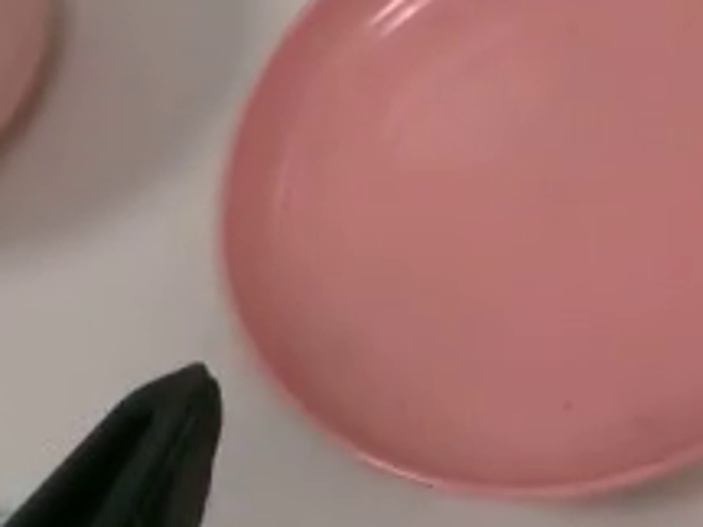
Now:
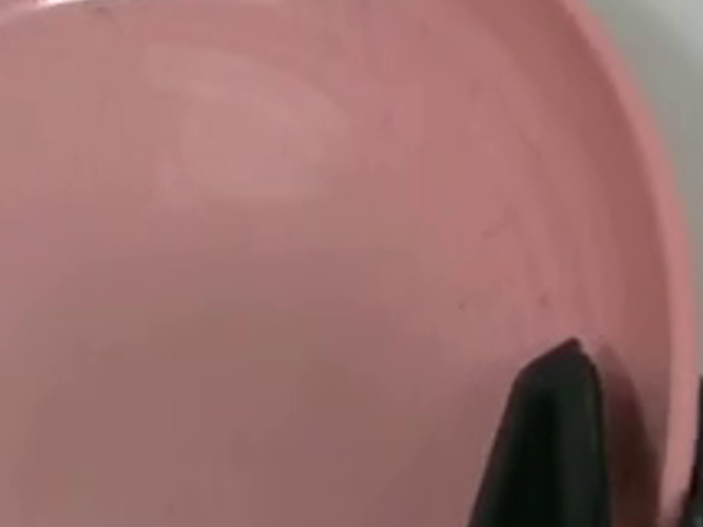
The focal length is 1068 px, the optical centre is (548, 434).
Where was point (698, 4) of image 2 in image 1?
out of view
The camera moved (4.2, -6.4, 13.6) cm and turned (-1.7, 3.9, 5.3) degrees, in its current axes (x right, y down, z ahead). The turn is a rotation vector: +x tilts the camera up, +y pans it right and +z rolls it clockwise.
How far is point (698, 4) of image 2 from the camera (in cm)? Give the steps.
Same point in image 1: out of view, so can't triangulate
Depth by eye ≈ 13.6 cm
